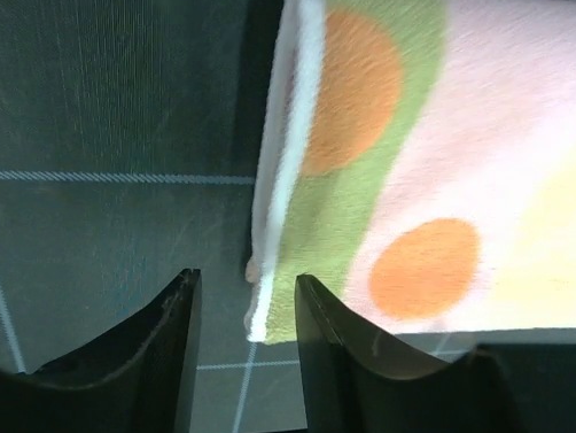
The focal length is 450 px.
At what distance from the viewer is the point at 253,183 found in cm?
15.6

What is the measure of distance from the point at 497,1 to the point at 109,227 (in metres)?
0.14

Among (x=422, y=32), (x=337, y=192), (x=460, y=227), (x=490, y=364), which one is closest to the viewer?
(x=490, y=364)

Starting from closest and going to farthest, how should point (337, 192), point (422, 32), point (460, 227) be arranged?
point (422, 32)
point (337, 192)
point (460, 227)

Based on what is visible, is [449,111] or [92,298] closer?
[449,111]

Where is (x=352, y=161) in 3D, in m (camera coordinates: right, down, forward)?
(0.019, -0.016, 0.136)

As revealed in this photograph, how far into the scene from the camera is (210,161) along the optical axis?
147 millimetres

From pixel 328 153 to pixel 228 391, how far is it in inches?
6.10

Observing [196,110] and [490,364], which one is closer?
[490,364]

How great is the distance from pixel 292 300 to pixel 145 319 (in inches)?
2.86

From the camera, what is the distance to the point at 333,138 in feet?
0.43

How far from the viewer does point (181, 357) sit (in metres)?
0.11

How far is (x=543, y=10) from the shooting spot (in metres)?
0.13

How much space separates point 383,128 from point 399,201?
0.03 metres

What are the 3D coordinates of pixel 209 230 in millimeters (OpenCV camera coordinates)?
(-29, 5, 165)

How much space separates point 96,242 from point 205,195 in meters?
0.04

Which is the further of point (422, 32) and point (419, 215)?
point (419, 215)

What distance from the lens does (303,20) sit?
0.11 meters

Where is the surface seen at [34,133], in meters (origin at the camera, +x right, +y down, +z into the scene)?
(-0.075, -0.025, 0.129)

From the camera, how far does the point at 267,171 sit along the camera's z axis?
13.6 cm

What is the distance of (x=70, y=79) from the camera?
4.81 inches

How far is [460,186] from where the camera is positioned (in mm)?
153

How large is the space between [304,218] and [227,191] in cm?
3.0
